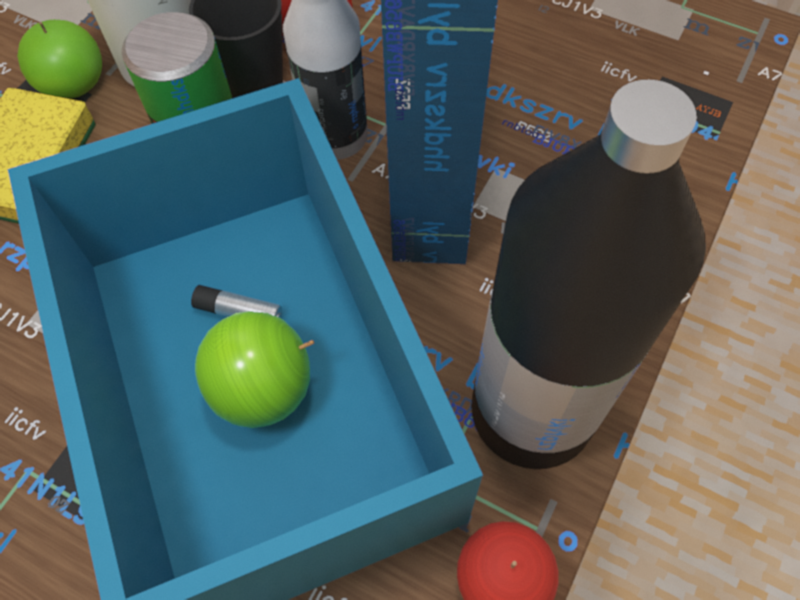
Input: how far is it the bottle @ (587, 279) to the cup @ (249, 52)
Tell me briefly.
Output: Straight line: 40.8 centimetres.
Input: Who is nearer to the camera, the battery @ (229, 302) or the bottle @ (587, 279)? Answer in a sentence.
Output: That would be the bottle.
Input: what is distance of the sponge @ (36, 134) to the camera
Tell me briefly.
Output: Approximately 63.9 centimetres.
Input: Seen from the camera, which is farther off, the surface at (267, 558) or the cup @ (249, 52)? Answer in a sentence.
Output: The cup @ (249, 52) is the farther one.
